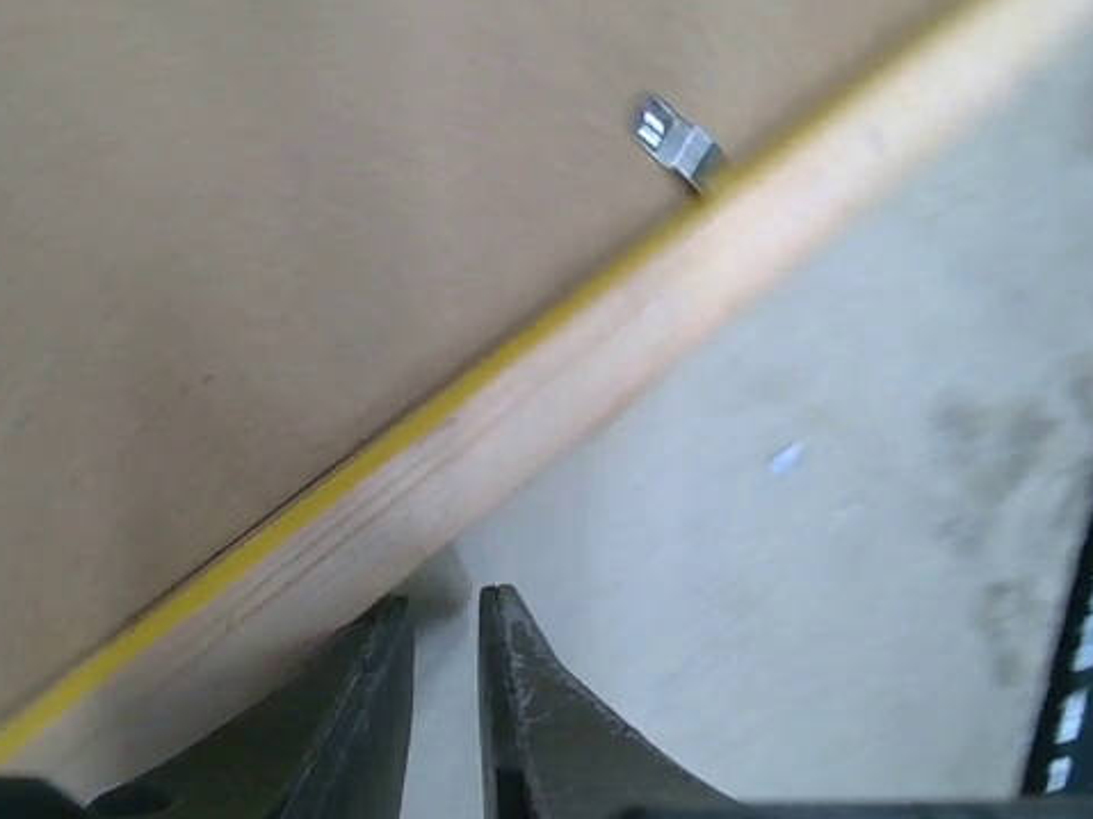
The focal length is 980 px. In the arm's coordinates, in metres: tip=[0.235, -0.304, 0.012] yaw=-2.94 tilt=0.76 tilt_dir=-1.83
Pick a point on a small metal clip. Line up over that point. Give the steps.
Small metal clip: at (678, 144)
Where the gripper would land: (440, 607)
Offset right in the picture ≈ 0.039 m
Offset up in the picture ≈ 0.071 m
Picture right, in the arm's axes = (cos(yaw), sin(yaw)) = (cos(-2.94), sin(-2.94)) = (-0.980, -0.200)
Picture up, in the arm's axes = (-sin(yaw), cos(yaw)) = (0.200, -0.980)
Move = offset right × picture right + offset up × picture up = 0.039 × (-0.980, -0.200) + 0.071 × (0.200, -0.980) = (-0.024, -0.077) m
Target = tip + move = (0.235, -0.304) + (-0.024, -0.077) = (0.211, -0.381) m
Distance to move = √((-0.024)² + (-0.077)²) = 0.081 m
Lined up before the move (within 0.02 m)? 0.081 ≥ 0.02, so no
